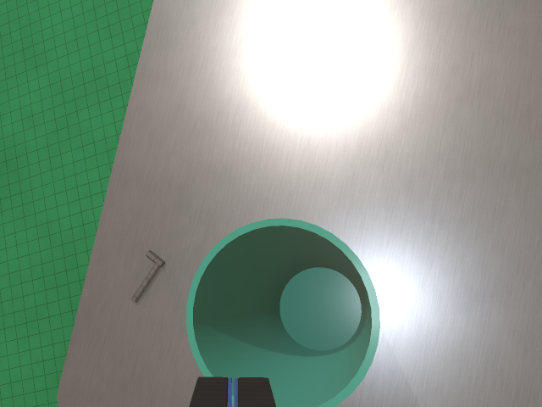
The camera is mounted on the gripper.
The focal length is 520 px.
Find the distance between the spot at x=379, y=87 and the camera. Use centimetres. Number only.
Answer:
32.9
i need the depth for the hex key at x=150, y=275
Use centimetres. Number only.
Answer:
34.0
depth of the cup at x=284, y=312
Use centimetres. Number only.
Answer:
31.6
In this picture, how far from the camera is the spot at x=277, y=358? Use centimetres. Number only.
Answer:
27.0
